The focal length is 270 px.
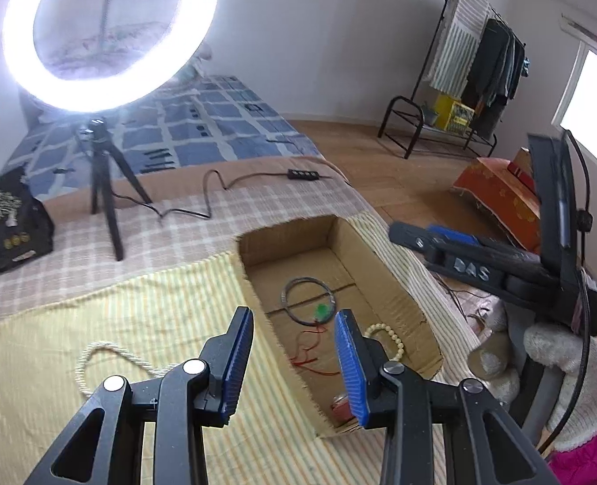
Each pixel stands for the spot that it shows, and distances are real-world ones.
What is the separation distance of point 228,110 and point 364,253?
0.77m

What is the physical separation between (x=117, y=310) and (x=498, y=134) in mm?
3252

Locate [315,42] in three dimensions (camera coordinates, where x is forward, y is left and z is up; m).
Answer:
(1.362, -0.115, 1.250)

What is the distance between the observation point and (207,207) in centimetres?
44.7

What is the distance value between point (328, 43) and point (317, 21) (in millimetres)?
180

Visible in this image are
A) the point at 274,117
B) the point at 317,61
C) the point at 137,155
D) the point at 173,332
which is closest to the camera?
the point at 173,332

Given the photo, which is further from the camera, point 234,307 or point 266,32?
point 266,32

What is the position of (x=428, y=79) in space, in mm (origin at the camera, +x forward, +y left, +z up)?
(1445, -885, 1103)

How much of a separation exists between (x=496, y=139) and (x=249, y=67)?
2.53m

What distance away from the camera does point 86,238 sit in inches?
13.40

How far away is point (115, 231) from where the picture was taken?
0.33 metres

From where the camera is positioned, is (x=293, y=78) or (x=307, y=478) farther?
(x=293, y=78)

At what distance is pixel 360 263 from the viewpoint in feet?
1.24

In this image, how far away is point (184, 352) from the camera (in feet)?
0.88

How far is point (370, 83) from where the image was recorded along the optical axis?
1.74 m

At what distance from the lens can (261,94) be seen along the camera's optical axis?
1507 millimetres

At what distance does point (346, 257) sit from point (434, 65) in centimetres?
175.4

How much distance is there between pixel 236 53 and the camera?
1.24m

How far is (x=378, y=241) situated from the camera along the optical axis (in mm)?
466

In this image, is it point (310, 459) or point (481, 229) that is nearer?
point (310, 459)

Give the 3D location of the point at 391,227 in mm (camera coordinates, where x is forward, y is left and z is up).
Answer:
(207, -74, 12)

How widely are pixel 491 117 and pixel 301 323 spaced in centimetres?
248.3

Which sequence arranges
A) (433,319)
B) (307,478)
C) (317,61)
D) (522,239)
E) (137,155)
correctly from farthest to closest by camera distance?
(317,61)
(522,239)
(137,155)
(433,319)
(307,478)
